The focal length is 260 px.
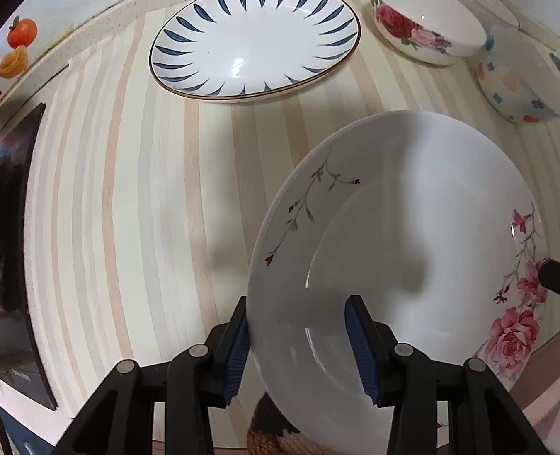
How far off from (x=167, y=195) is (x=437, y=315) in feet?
0.719

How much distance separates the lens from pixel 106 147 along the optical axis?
0.195 metres

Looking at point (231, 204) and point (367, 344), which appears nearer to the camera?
point (367, 344)

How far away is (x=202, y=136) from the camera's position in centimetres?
19.3

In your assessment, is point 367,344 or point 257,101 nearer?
point 367,344

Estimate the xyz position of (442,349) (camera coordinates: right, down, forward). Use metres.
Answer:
(0.113, 0.086, 0.137)

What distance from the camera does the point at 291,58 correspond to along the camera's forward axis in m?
0.199

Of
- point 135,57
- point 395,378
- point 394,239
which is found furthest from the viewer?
point 135,57

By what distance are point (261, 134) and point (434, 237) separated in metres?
0.149

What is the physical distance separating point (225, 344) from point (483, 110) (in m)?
0.300

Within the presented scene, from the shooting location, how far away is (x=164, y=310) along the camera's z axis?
0.551ft

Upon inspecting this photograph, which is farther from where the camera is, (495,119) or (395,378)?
(495,119)

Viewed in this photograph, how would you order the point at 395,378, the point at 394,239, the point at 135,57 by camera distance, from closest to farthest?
the point at 395,378, the point at 394,239, the point at 135,57

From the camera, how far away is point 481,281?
141 millimetres

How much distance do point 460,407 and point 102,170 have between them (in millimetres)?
283

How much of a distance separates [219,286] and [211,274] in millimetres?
10

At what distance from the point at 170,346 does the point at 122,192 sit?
13.1 centimetres

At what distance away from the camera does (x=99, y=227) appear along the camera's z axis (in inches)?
7.12

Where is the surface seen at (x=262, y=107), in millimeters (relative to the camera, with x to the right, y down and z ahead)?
(-16, -100, 195)

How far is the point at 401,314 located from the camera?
151 millimetres

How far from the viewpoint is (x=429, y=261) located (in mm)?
153

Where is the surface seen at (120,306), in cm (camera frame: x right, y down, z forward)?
(-13.0, 6.2, 16.9)

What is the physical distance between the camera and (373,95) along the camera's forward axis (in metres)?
0.192
